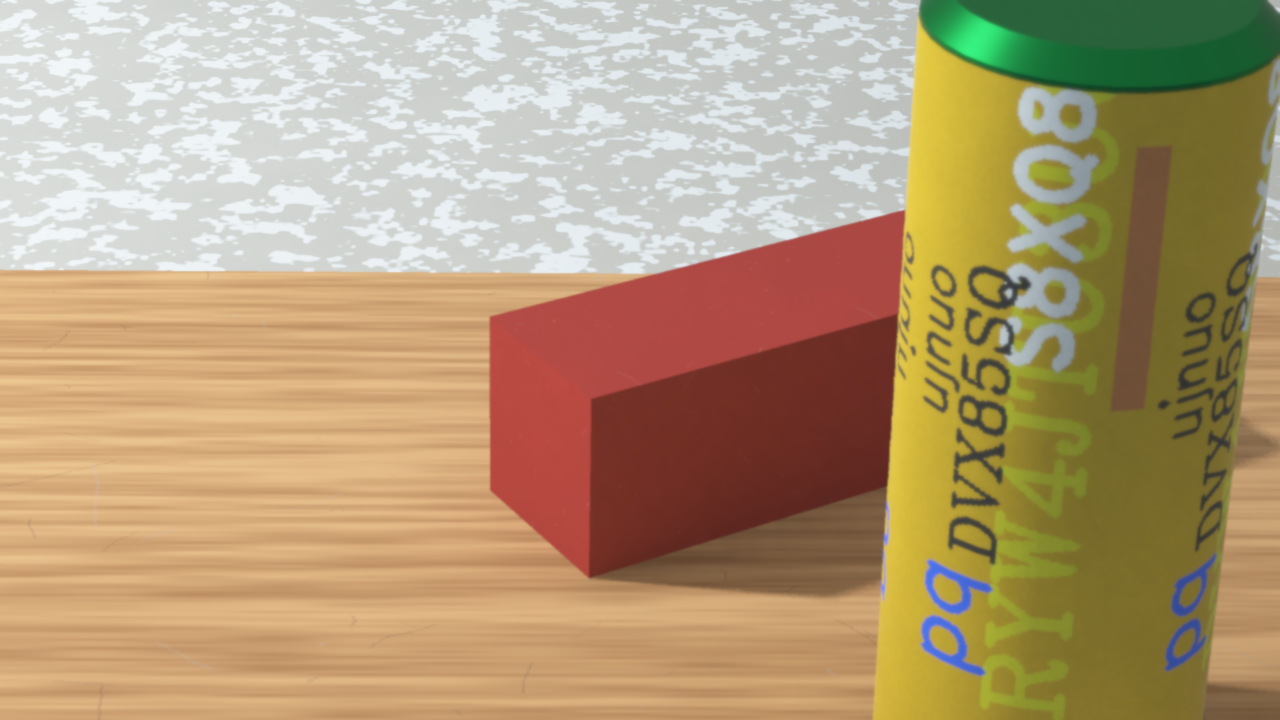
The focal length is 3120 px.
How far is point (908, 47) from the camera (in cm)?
78.7
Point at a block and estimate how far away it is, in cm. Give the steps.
Location: (699, 396)
Endpoints: (676, 268), (743, 530)
Size in pixels = sqrt((743 - 676)^2 + (530 - 268)^2) = 270 px
True size: about 5.2 cm
Distance = focal length * true size / size in pixels = 3120 * 5.2 / 270 = 60.1 cm
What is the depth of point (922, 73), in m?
0.452
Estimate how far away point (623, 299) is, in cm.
57.7
